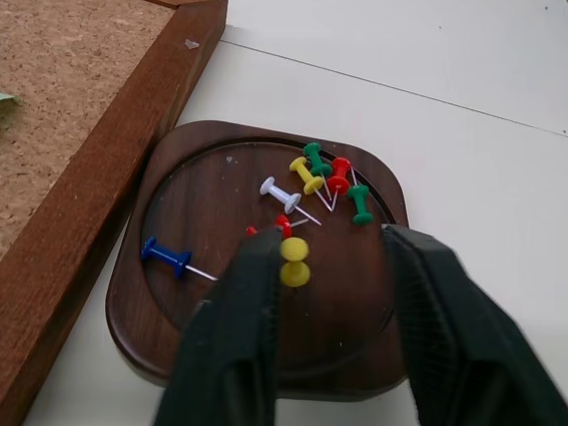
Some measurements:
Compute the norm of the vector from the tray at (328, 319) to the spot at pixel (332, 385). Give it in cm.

About 1.9 centimeters

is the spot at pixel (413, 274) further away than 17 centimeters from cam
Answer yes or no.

No

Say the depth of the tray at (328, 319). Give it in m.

About 0.120 meters

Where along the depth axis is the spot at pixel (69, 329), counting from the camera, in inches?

About 4.2 inches

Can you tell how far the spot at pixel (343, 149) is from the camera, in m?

About 0.157 meters

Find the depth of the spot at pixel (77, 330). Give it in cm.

About 10.8 centimeters

